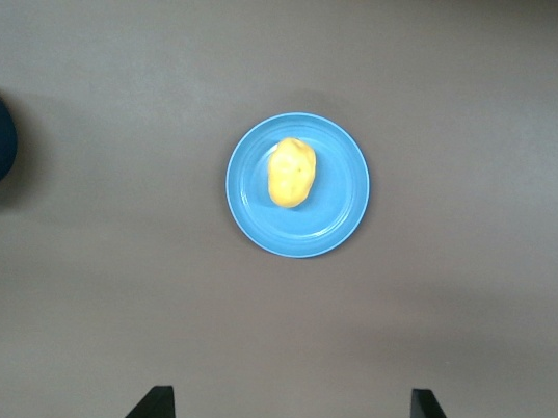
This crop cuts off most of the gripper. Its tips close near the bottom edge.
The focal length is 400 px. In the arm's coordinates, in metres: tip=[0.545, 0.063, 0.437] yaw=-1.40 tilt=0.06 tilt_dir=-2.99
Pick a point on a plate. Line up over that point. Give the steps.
Plate: pixel (304, 231)
Spot straight below the gripper: (312, 240)
Gap right in the picture ≈ -0.012 m
Gap up in the picture ≈ 0.013 m
Picture right, in the arm's axes = (cos(yaw), sin(yaw)) = (cos(-1.40), sin(-1.40)) = (0.170, -0.985)
Picture up, in the arm's axes = (-sin(yaw), cos(yaw)) = (0.985, 0.170)
Move = gap right * picture right + gap up * picture up = -0.012 * (0.170, -0.985) + 0.013 * (0.985, 0.170) = (0.011, 0.014) m
Goal = tip + move = (0.545, 0.063) + (0.011, 0.014) = (0.556, 0.077) m
Distance to move = sqrt(0.011^2 + 0.014^2) = 0.018 m
Lined up to begin with (within 0.02 m)? 0.018 < 0.02, so yes
